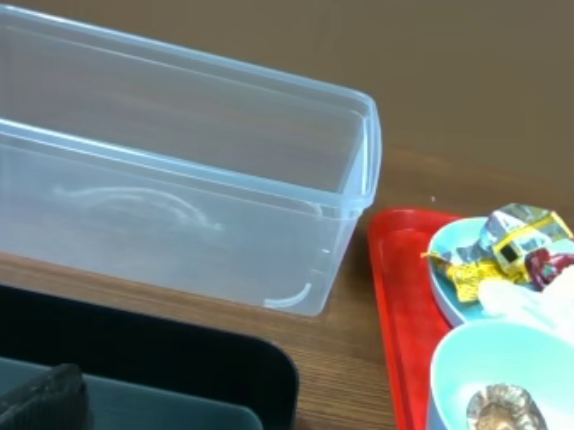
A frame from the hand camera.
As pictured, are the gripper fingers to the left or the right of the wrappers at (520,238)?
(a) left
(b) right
a
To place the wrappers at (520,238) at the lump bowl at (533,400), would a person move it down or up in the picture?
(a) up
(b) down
b
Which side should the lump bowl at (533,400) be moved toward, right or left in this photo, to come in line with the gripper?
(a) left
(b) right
a
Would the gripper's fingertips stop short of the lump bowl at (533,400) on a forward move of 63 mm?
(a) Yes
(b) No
a
